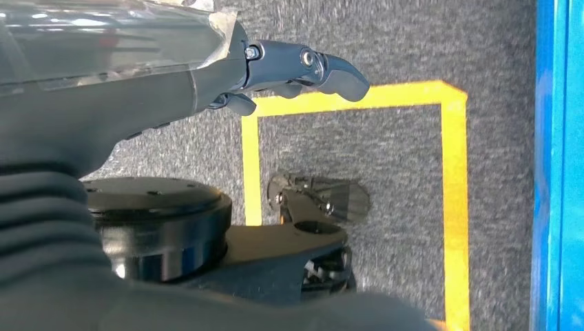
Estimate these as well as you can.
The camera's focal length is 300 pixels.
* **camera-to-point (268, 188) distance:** 63.2 centimeters.
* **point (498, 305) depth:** 52.8 centimeters.
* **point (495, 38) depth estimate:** 50.7 centimeters.
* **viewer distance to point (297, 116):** 61.0 centimeters.
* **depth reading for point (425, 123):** 54.6 centimeters.
